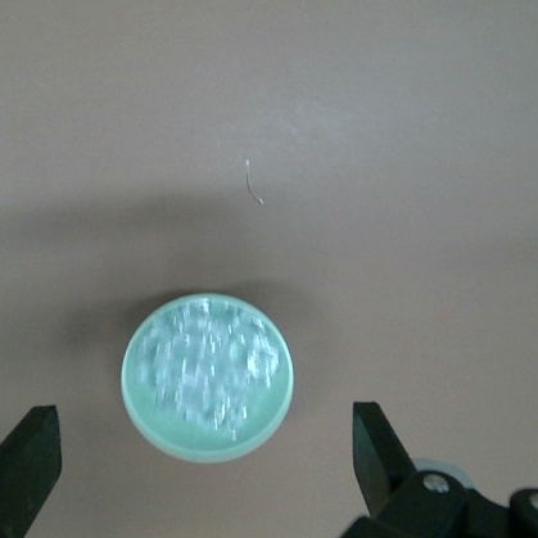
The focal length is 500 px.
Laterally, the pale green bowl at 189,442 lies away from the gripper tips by 0.03 meters to the left.
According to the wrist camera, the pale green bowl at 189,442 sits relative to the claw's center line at 0.14 meters down.
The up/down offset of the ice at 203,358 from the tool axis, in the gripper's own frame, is 0.07 meters down.
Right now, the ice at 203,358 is 0.24 meters from the gripper tips.
